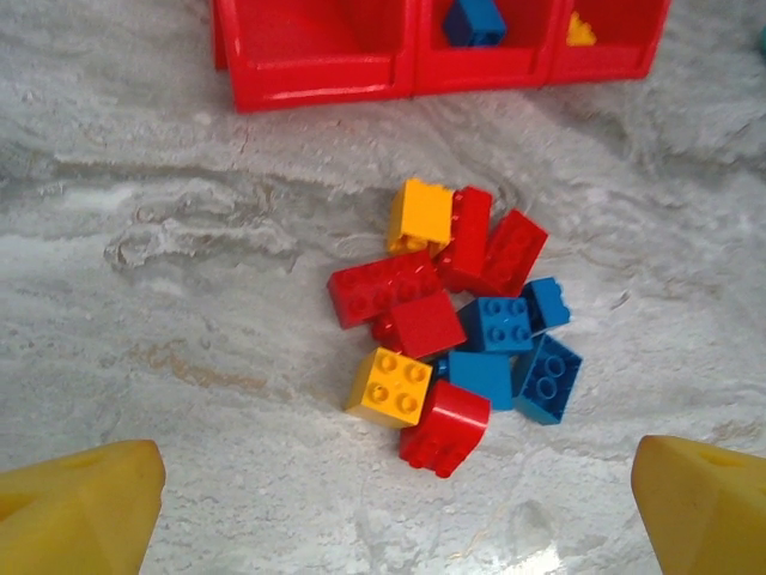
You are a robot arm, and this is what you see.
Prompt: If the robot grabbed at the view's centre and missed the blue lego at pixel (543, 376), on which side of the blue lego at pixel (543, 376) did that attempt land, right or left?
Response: left

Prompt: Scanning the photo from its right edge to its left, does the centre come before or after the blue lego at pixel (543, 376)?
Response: after

